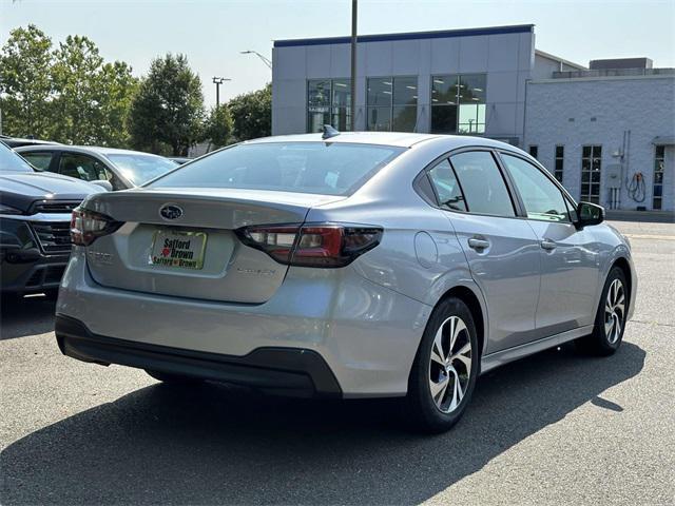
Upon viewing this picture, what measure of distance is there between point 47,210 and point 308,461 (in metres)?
4.16

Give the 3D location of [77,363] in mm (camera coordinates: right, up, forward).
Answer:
(-1849, -784, 5496)

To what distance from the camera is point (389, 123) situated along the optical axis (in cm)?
4003

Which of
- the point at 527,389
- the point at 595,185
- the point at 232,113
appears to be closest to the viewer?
the point at 527,389

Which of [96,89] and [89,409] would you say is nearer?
[89,409]

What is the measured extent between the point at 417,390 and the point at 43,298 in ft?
18.1

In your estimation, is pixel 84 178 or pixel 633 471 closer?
pixel 633 471

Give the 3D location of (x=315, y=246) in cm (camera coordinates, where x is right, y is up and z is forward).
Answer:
(-10, 3, 350)

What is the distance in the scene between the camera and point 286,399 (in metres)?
4.81

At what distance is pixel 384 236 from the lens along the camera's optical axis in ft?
12.3

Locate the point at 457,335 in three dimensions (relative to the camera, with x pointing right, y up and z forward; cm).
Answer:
(66, -46, 427)

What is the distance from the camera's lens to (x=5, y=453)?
380 centimetres

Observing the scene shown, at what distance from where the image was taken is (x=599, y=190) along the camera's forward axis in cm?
3553

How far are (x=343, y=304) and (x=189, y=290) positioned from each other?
76 cm

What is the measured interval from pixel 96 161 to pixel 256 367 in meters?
7.15

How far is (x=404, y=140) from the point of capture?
4.63 meters

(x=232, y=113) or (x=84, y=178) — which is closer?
(x=84, y=178)

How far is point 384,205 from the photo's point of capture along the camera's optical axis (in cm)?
389

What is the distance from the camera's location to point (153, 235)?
3859 mm

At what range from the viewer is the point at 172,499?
3303mm

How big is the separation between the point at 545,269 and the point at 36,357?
12.0 ft

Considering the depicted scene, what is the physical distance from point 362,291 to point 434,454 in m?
0.99

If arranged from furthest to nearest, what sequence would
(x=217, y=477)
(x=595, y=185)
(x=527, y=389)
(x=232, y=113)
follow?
(x=232, y=113) > (x=595, y=185) > (x=527, y=389) > (x=217, y=477)
